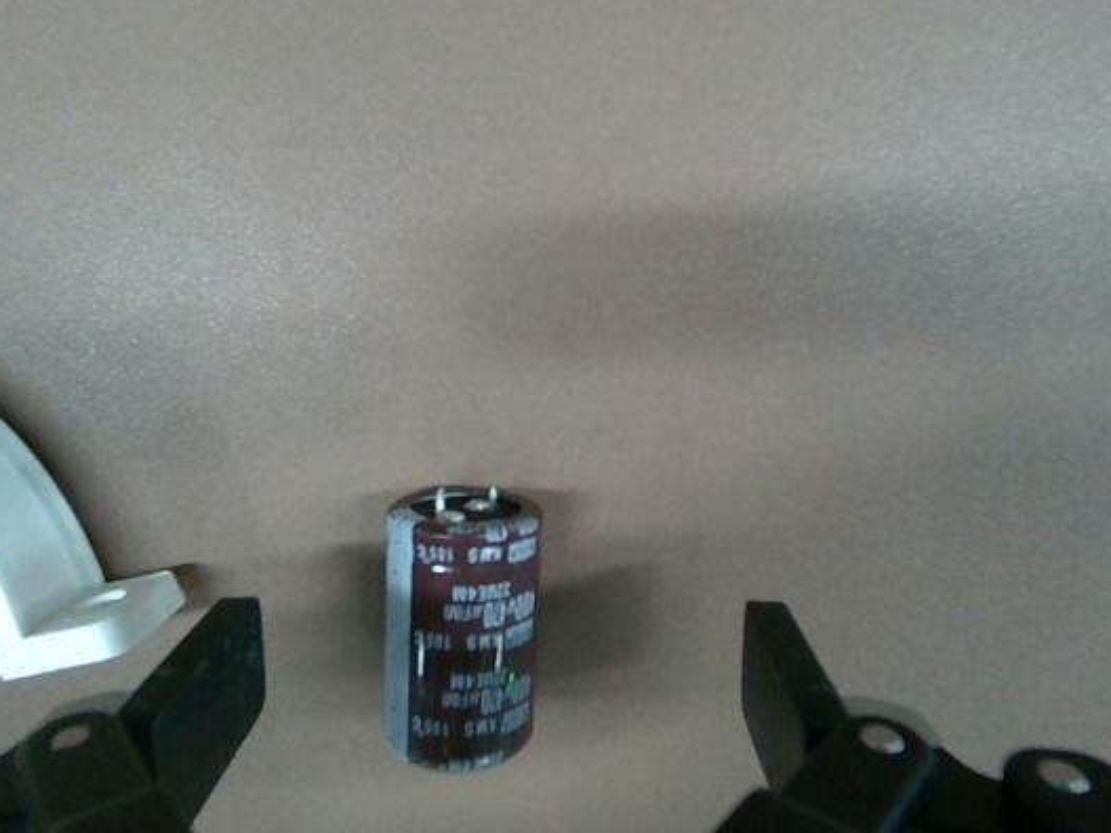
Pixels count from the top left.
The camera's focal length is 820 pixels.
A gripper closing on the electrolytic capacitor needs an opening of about 0.028 m.
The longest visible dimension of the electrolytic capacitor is 0.053 m.
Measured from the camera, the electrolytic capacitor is 0.146 m away.
